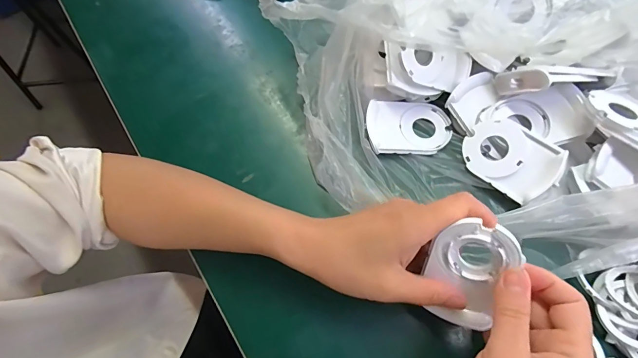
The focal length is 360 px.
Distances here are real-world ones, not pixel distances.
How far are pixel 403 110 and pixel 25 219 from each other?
1.061 ft

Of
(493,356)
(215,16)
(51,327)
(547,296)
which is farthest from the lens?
(215,16)

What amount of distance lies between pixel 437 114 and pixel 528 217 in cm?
13.5

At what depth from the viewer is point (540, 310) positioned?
234 mm

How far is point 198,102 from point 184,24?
0.12 metres

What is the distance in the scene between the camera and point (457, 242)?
0.786 feet

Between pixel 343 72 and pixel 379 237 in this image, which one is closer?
pixel 379 237

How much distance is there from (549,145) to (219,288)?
1.042 feet

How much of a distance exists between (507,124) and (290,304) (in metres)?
0.25

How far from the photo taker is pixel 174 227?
10.97 inches

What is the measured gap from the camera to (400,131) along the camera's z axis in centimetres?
35.4

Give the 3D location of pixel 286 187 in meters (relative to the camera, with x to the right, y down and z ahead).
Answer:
(-0.032, 0.009, 0.342)

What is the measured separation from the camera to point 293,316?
0.997ft

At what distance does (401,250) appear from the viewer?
0.777 feet

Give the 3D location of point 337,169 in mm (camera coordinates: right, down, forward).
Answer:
(16, -9, 319)

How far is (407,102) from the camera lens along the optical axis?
1.188ft

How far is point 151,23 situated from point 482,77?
38.7cm

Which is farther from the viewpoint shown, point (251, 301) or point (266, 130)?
point (266, 130)

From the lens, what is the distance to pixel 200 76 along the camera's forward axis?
40.0 cm

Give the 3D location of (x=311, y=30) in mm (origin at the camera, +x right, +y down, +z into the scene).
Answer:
(-8, -166, 397)

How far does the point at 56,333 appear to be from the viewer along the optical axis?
0.926ft

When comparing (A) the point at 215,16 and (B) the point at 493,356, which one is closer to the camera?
(B) the point at 493,356

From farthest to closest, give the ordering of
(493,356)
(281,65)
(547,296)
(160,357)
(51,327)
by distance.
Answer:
1. (281,65)
2. (160,357)
3. (51,327)
4. (547,296)
5. (493,356)
